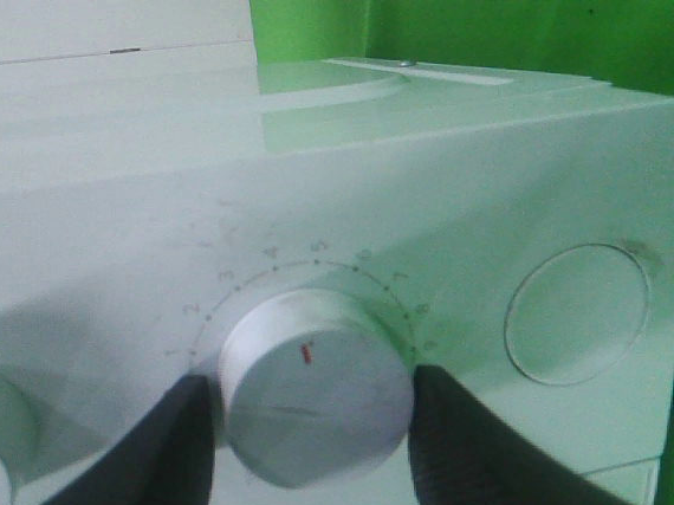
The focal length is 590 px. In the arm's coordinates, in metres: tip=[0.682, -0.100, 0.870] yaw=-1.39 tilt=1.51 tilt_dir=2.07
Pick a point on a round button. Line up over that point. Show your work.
Round button: pixel (317, 390)
Spot straight below the gripper: (297, 415)
Offset right in the image: about 0.006 m
Offset up in the image: about 0.014 m
Image right, in the arm's axes = (cos(yaw), sin(yaw)) = (cos(-1.39), sin(-1.39)) = (0.180, -0.984)
Image up, in the arm's axes = (-sin(yaw), cos(yaw)) = (0.984, 0.180)
Move = offset right * image right + offset up * image up = 0.006 * (0.180, -0.984) + 0.014 * (0.984, 0.180) = (0.015, -0.003) m
Target = tip + move = (0.682, -0.100) + (0.015, -0.003) = (0.697, -0.103) m
Distance to move = sqrt(0.015^2 + (-0.003)^2) = 0.015 m
Already lined up (within 0.02 m)? 0.015 < 0.02, so yes
